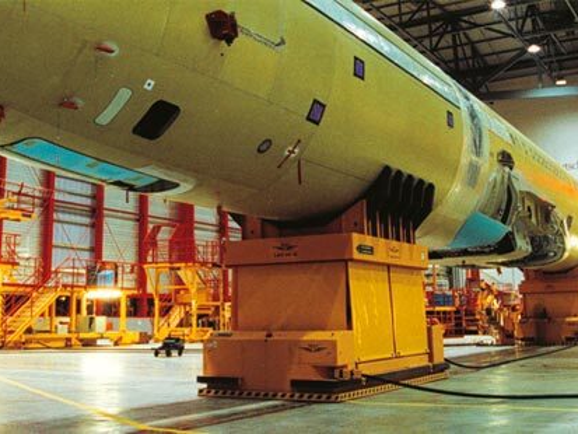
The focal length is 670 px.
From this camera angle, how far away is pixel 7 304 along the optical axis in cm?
2666

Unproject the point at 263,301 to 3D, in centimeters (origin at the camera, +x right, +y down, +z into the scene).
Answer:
(-26, 84, 666)

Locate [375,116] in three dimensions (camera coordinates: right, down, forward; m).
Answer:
(0.78, -0.90, 6.09)

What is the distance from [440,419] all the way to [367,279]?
6.79 ft

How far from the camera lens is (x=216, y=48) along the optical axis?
14.2 ft

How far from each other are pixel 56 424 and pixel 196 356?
991 centimetres

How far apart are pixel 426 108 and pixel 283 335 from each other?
9.09 feet

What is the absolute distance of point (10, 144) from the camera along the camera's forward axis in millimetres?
4208

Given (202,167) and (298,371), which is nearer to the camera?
(202,167)

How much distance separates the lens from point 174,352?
1646 centimetres

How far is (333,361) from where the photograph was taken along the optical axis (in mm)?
5837

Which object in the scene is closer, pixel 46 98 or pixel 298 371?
pixel 46 98

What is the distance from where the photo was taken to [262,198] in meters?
5.96

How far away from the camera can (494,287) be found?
103 ft

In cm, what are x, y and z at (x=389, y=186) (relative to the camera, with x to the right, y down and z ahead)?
(98, -29, 663)

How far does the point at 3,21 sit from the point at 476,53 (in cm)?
2889

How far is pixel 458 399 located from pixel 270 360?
1.68 meters

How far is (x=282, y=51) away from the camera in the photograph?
4.90 m

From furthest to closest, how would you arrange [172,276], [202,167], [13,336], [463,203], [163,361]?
[172,276], [13,336], [163,361], [463,203], [202,167]

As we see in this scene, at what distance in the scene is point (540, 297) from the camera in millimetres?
15888

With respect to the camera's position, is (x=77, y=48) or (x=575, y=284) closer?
(x=77, y=48)

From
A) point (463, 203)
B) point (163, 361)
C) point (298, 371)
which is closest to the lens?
point (298, 371)

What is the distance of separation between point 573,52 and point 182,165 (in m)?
29.0
